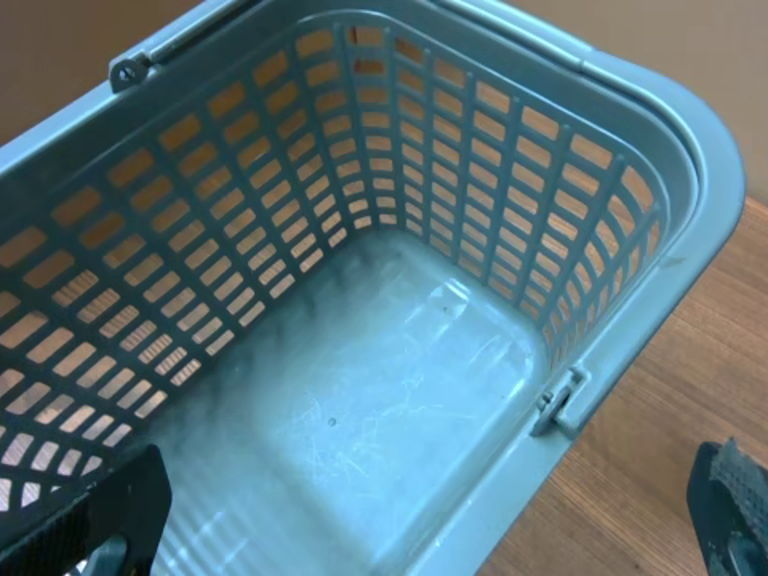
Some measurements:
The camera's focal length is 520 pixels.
finger-to-basket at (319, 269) gap: 16.4 inches
